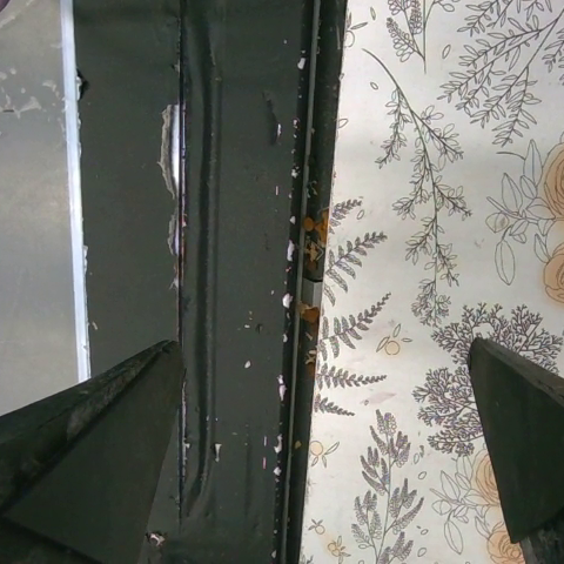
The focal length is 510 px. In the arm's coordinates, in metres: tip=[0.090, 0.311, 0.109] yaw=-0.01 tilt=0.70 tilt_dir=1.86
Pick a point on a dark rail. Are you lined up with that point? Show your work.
Dark rail: pixel (236, 235)
Spot straight below the gripper: (378, 280)
Error right in the image: about -0.073 m
Error up in the image: about 0.020 m
Image right, in the arm's axes = (cos(yaw), sin(yaw)) = (cos(-0.01), sin(-0.01)) = (1.000, -0.010)
Image up, in the arm's axes = (-sin(yaw), cos(yaw)) = (0.010, 1.000)
Move = error right * image right + error up * image up = -0.073 * (1.000, -0.010) + 0.020 * (0.010, 1.000) = (-0.073, 0.021) m
Target = tip + move = (0.090, 0.311) + (-0.073, 0.021) = (0.017, 0.332) m
Distance to move = sqrt((-0.073)^2 + 0.021^2) = 0.076 m
Lined up (within 0.02 m)? 0.076 >= 0.02, so no
